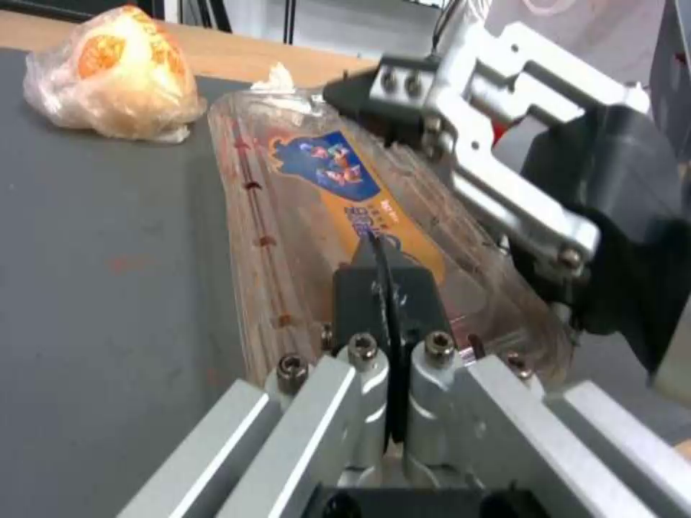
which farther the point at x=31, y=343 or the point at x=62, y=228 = The point at x=62, y=228
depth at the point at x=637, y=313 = 0.095 m
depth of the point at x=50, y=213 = 0.167 m
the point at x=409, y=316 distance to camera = 0.102 m
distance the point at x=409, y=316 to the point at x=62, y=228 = 0.164 m
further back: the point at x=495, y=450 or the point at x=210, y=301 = The point at x=210, y=301
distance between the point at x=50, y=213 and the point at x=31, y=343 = 0.071 m
